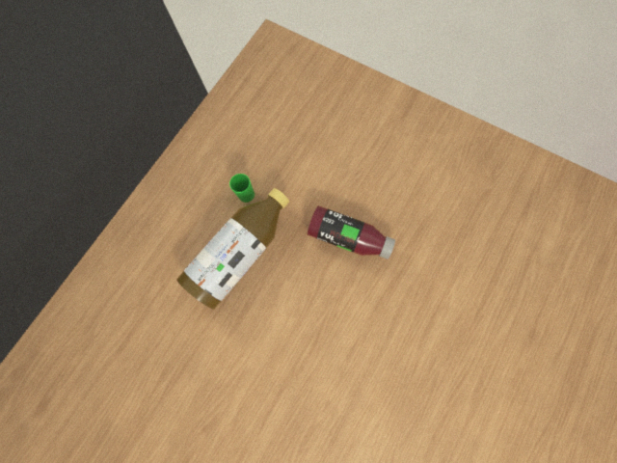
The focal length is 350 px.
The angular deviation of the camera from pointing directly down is 15 degrees.
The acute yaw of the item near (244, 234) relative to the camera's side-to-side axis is 51 degrees.
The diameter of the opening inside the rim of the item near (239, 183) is 1.1 inches.
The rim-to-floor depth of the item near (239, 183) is 1.7 inches.
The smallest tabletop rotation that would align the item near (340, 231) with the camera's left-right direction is 22 degrees.
